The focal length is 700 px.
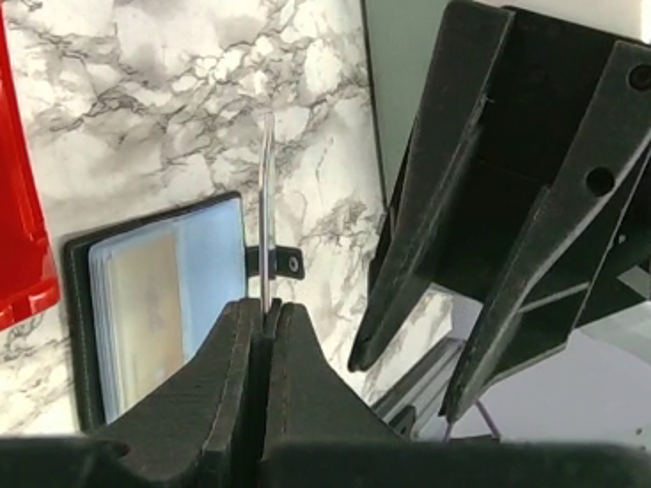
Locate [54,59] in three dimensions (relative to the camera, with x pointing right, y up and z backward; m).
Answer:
(-0.128, 0.087, -0.321)

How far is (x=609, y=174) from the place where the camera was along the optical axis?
20.4 centimetres

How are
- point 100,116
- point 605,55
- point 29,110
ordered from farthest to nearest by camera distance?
point 100,116, point 29,110, point 605,55

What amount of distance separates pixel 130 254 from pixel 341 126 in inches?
11.67

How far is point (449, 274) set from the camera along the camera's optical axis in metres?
0.257

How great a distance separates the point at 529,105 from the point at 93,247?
0.216 m

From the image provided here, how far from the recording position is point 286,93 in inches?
20.45

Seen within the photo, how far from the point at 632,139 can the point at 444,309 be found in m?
0.748

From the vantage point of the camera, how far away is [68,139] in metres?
0.332

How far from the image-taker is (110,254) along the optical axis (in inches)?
13.57

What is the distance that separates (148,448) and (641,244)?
30.0 cm

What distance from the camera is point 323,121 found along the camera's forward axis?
57.9 cm

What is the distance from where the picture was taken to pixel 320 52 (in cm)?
56.3

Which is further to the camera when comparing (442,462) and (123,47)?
(123,47)

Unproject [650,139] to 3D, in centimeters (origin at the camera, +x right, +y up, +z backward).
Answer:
(9.4, 3.0, -20.4)

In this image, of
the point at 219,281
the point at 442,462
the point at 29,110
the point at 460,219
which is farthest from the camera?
the point at 219,281

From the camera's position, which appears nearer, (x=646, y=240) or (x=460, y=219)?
(x=460, y=219)

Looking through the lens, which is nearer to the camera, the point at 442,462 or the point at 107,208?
the point at 442,462

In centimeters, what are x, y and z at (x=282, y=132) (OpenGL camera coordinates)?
(-3.2, 8.4, -51.8)

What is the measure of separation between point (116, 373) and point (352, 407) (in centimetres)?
29.1

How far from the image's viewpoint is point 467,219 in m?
0.248

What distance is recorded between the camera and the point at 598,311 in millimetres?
351

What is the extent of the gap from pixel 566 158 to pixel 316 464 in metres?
0.190
